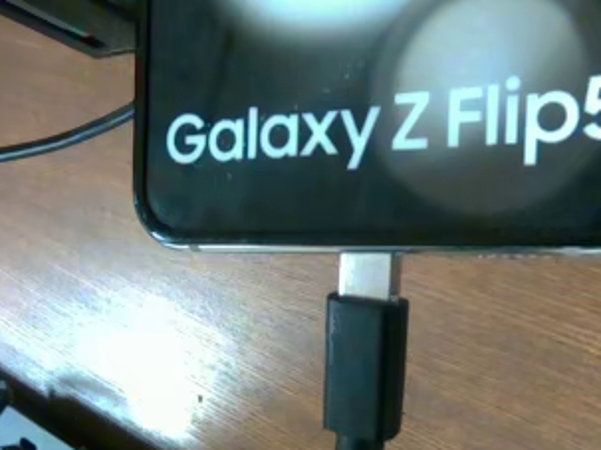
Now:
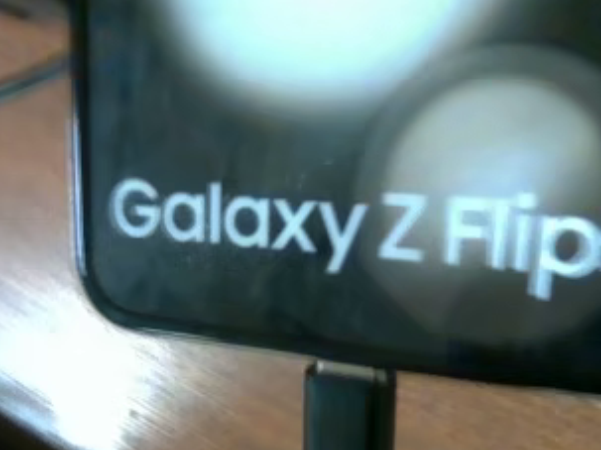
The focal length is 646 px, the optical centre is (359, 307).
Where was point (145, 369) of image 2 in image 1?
[210, 356]
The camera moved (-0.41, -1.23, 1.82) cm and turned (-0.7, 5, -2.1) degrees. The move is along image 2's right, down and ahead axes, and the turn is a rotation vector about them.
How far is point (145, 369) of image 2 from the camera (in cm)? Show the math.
In image 1: (210, 356)
Lens distortion: small
With the camera's turn undone = (210, 356) rotated by (0.7, -5, 2.1) degrees = (148, 343)
Disparity in y = 343 − 369 = -26 px
Pixels from centre = 343 − 307 = 36 px
Depth = (focal length × move down − pixels from centre × move ahead) ÷ disparity = (646 × (-1.23) − 36 × 1.82) ÷ (-26) = (-794.58 − 65.52) ÷ (-26) = -860.1 ÷ (-26) = 33.1 cm
